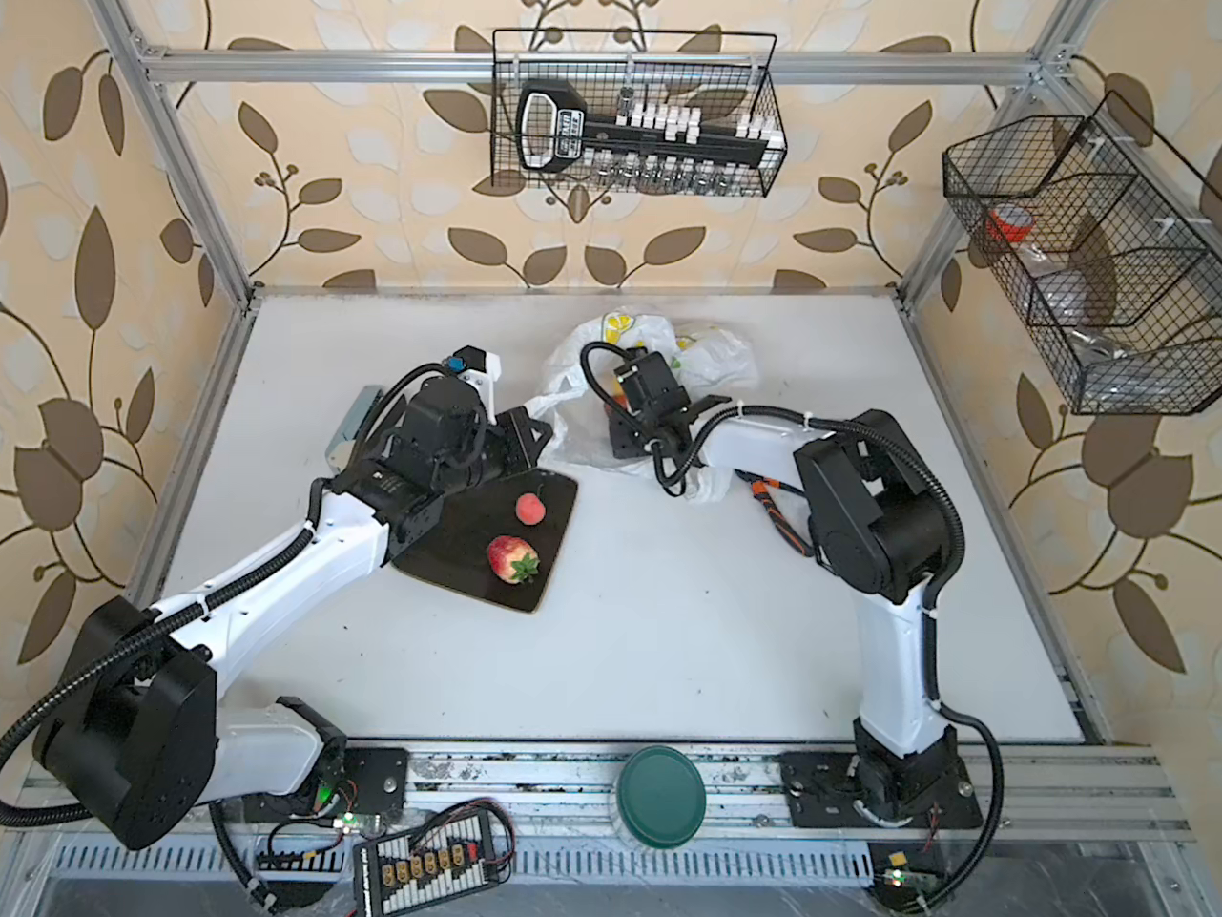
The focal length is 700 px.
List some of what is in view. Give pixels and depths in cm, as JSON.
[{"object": "small red fake fruit", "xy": [529, 508], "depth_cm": 92.8}, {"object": "red fake strawberry", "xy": [514, 561], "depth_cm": 86.2}, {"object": "black tool in basket", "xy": [556, 129], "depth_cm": 85.8}]
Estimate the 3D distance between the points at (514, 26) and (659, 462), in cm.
58.2
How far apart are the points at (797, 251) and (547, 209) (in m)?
0.440
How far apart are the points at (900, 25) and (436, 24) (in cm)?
60.0
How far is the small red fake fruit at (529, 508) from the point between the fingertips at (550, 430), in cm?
15.8
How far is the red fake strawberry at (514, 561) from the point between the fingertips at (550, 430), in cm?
17.5
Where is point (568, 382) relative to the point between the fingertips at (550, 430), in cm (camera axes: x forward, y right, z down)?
3.4, 2.2, -5.6
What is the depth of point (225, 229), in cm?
117.7
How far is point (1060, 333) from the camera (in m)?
0.667
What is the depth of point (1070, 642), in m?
0.894
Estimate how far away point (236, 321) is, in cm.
126.3
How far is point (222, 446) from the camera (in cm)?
104.9
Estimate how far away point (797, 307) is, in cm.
121.5
